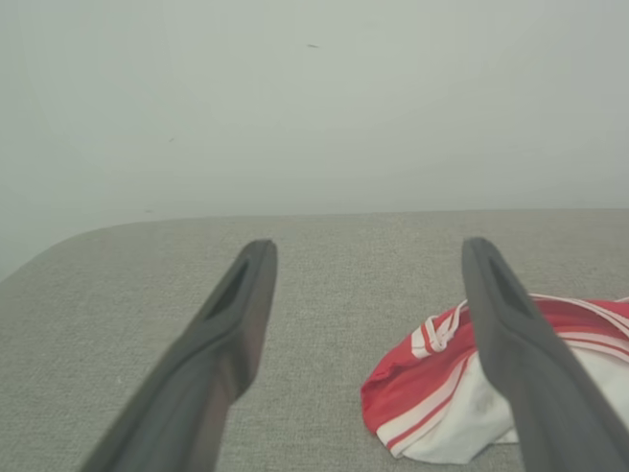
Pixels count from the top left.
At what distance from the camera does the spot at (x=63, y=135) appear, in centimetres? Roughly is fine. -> It's 70cm away.
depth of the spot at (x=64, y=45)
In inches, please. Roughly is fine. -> About 25in.
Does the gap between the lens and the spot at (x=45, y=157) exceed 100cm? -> No.
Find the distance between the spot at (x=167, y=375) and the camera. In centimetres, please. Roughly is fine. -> Roughly 8cm.
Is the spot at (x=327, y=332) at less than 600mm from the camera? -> Yes.
